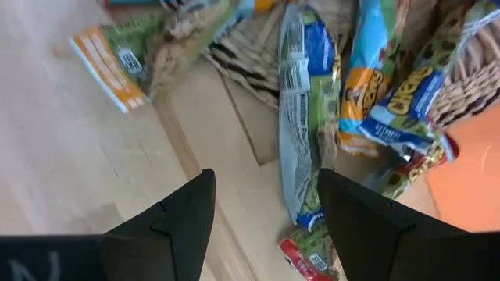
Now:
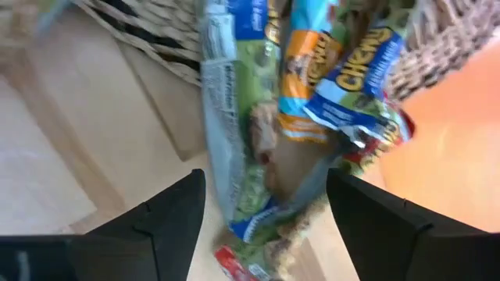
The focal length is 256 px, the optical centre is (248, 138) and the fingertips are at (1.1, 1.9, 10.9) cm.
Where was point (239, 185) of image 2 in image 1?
[306, 184]
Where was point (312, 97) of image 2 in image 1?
[365, 119]
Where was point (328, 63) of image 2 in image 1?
[379, 93]
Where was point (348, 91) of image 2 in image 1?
[397, 115]
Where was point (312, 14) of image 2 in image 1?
[368, 56]
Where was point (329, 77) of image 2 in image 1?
[381, 104]
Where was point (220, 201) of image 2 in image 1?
[286, 199]
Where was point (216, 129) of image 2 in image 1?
[287, 142]
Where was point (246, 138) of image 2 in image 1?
[315, 148]
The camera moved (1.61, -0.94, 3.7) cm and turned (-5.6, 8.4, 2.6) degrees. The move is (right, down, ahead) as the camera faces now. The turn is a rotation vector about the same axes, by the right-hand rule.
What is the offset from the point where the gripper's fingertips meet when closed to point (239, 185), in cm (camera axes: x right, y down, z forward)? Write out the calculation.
Same point in image 1: (306, 184)
Lens distortion: small
Without the rotation = (306, 184) rotated by (5.6, -8.4, -2.6) degrees = (268, 156)
Disparity in x = 268 - 239 = 29 px
Pixels from centre = 268 - 248 = 20 px
Depth = (focal length · move right - pixels from centre · move ahead) / disparity = (256 · 1.61 - 20 · 3.7) / 29 = (412.16 - 74) / 29 = 338.16 / 29 = 11.7 cm
Right of the camera = (x - centre x) · depth / focal length = (239 - 248) · 11.7 / 256 = -0.4 cm
Down from the camera = (y - centre y) · depth / focal length = (185 - 138) · 11.7 / 256 = 2.1 cm
Offset = (right, down, depth) - fingertips = (-0.4, 2.1, 11.7) - (1.1, 1.9, 10.9) = (-1.5, 0.2, 0.8) cm
Would the fingertips close on that exact spot? maybe
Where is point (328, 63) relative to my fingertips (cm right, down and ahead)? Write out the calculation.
Same point in image 1: (379, 93)
Lens distortion: small
Without the rotation = (379, 93) rotated by (5.6, -8.4, -2.6) degrees = (334, 65)
Disparity in x = 334 - 328 = 6 px, too small to triangulate
Depth ≈ 12.7 cm
Right of the camera = (x - centre x) · depth / focal length = (328 - 248) · 12.7 / 256 = 4.0 cm
Down from the camera = (y - centre y) · depth / focal length = (63 - 138) · 12.7 / 256 = -3.7 cm
Offset = (right, down, depth) - fingertips = (4.0, -3.7, 12.7) - (1.1, 1.9, 10.9) = (2.9, -5.6, 1.8) cm
Would the fingertips close on that exact spot? no
